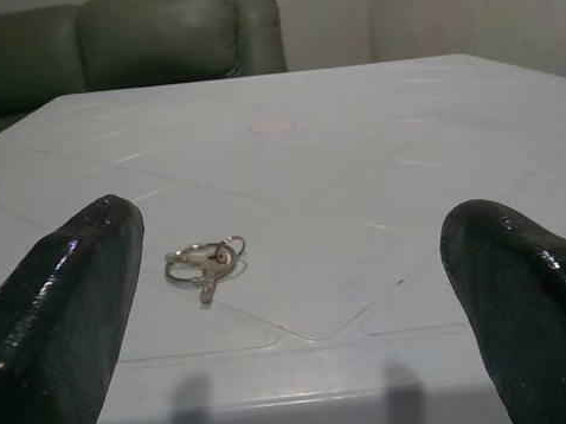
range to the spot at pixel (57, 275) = 7cm
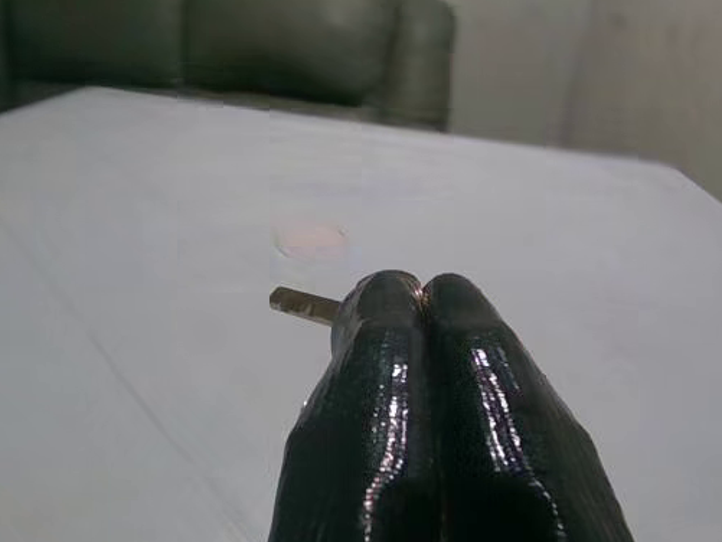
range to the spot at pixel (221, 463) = 22cm
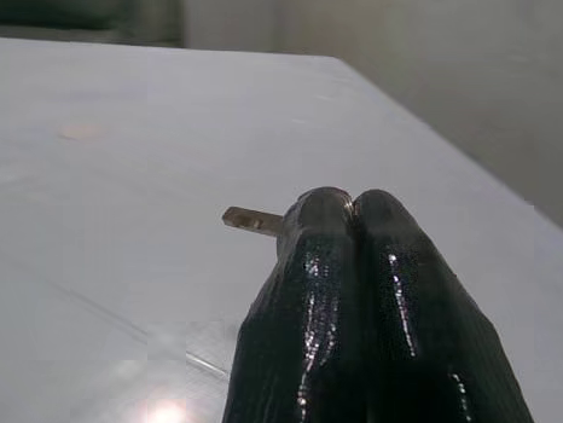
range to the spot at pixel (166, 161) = 44cm
